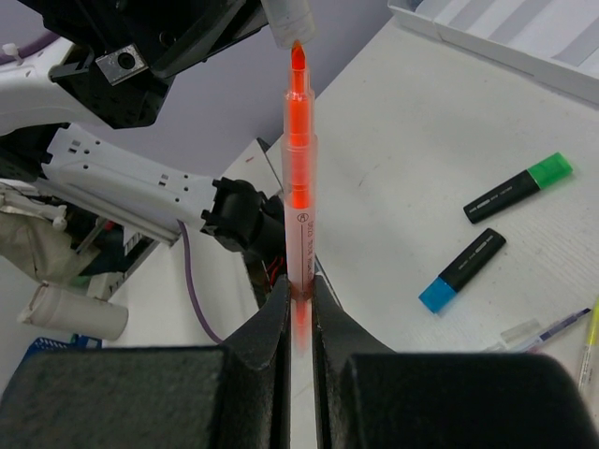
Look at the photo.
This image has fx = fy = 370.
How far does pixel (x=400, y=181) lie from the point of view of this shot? Roughly 19.6 inches
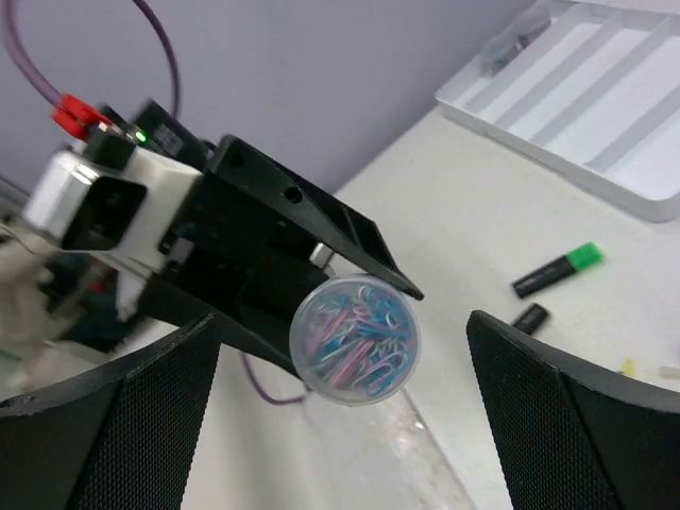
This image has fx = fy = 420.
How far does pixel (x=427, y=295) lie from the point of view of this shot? Roughly 23.4 inches
